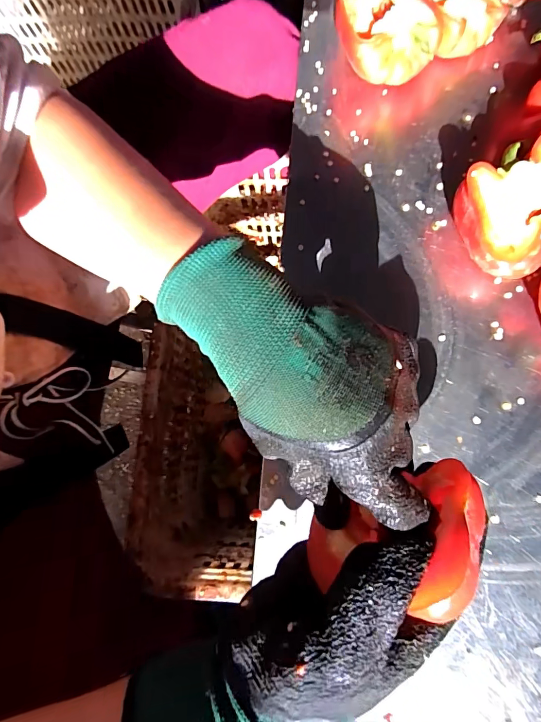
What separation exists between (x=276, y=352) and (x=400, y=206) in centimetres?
24.7

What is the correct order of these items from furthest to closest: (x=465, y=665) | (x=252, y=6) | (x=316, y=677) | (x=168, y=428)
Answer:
(x=168, y=428)
(x=252, y=6)
(x=465, y=665)
(x=316, y=677)

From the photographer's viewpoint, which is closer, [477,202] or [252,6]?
[477,202]

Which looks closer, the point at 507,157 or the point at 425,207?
the point at 507,157

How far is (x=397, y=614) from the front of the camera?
183 millimetres

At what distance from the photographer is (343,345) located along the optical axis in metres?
0.188

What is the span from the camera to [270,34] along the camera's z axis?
35.1cm

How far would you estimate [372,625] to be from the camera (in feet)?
0.599

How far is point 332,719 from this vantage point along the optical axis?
0.182m

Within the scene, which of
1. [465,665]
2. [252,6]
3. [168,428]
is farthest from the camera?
[168,428]

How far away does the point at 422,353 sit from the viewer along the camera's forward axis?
32.3 centimetres

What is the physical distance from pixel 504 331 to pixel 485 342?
0.019 m

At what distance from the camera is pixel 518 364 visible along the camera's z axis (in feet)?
1.035

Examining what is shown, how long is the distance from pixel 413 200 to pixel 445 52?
0.161m

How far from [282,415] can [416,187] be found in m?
0.283

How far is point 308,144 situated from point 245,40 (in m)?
0.108

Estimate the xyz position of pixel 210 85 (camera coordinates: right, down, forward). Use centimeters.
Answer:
(-5.6, -26.5, 34.7)

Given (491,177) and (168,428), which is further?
(168,428)

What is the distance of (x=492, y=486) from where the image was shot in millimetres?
301

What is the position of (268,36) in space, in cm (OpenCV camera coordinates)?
(-0.1, -31.9, 34.9)

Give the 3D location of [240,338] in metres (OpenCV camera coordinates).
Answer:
(-0.013, -0.013, 0.185)

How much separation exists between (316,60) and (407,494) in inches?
16.59

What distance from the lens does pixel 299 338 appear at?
184 mm
